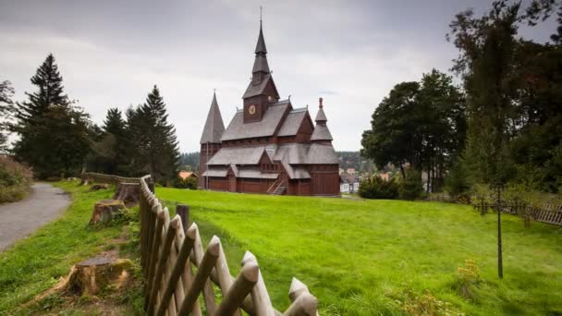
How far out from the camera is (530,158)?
1856 cm

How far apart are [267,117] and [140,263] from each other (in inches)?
1516

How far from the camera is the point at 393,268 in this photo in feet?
25.2

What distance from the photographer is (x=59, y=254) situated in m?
6.61

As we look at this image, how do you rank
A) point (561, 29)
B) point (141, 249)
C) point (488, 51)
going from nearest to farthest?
point (141, 249)
point (488, 51)
point (561, 29)

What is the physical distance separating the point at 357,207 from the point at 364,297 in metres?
16.0

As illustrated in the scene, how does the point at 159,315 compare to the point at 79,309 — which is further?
the point at 79,309

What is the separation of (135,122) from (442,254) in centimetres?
5581

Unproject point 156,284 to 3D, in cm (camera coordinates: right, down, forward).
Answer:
(-144, 146, 314)

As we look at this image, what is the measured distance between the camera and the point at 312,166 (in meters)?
35.8

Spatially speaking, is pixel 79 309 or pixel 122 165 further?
pixel 122 165

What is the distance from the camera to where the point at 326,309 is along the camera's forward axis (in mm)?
4992

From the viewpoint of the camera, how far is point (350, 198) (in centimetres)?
3247

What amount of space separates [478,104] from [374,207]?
978 cm

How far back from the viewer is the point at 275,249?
28.1ft

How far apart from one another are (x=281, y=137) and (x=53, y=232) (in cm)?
3243

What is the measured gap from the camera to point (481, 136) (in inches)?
368

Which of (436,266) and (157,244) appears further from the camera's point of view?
(436,266)

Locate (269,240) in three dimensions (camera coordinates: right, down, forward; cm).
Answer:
(-41, 291, 954)

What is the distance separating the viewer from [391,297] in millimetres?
5371

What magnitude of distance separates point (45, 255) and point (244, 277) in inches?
309

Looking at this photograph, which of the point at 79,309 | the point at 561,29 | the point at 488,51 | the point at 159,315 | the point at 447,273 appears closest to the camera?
the point at 159,315

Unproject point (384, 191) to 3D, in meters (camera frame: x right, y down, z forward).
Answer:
(12.86, 4.21, 33.88)
